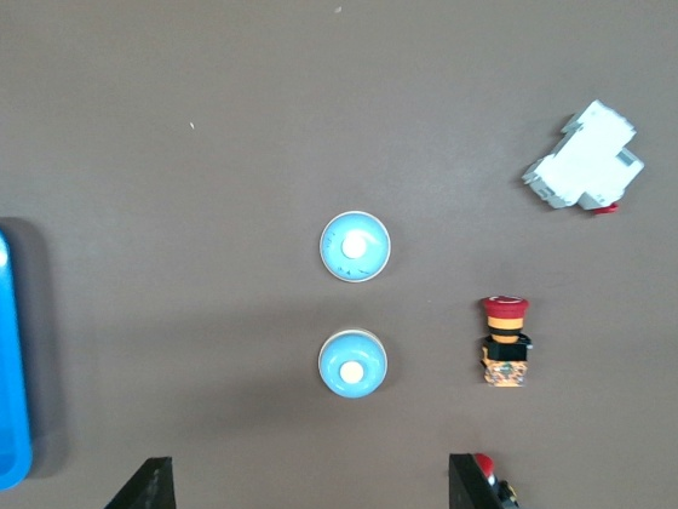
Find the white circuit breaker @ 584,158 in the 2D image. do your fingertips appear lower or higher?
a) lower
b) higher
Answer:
a
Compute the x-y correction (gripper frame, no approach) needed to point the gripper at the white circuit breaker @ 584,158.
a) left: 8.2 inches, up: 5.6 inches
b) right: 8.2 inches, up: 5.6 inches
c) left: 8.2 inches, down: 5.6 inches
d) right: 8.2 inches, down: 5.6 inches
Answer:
b
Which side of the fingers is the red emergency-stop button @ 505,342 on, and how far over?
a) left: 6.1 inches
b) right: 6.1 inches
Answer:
b
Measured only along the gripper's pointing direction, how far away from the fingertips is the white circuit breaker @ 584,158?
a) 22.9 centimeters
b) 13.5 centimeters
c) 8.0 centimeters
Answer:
a
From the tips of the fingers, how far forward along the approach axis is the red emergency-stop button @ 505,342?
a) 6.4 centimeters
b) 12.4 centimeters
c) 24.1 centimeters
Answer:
c
